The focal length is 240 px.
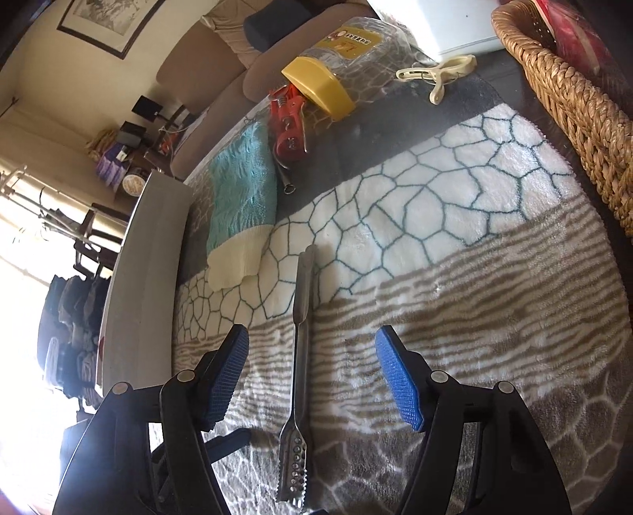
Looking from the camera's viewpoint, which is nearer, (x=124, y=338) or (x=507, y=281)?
(x=507, y=281)

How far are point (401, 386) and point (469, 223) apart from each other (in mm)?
96

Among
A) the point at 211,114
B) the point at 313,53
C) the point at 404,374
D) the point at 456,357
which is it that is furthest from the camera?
the point at 211,114

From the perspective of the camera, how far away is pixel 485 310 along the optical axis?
3.80 inches

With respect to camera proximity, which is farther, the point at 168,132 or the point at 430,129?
the point at 168,132

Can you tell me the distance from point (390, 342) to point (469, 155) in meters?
0.131

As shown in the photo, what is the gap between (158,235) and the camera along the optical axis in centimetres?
33.9

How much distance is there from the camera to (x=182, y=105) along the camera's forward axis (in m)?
1.262

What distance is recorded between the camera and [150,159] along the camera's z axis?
3.457 ft

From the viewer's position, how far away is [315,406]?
0.137m

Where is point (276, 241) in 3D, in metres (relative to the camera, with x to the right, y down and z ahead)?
(-0.032, -0.019, 0.222)

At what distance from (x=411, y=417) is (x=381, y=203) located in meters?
0.135

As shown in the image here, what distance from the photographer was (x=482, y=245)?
0.108 metres

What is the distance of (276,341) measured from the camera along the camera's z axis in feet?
0.586

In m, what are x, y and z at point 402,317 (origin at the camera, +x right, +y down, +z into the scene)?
(0.050, 0.030, 0.125)

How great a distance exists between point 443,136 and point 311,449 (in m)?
0.235

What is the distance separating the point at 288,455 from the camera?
0.130 metres
